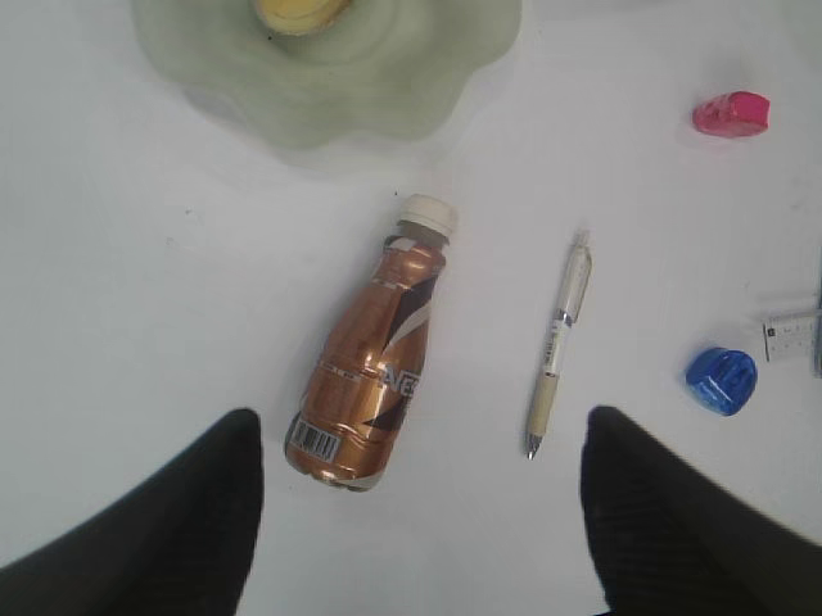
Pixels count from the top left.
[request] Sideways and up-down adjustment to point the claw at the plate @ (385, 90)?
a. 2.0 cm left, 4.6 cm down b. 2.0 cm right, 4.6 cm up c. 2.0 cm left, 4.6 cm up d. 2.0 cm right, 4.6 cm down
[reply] c
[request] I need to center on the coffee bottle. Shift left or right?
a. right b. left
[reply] b
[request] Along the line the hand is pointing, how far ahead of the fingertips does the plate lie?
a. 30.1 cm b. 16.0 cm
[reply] a
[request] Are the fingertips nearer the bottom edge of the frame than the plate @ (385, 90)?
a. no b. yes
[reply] b
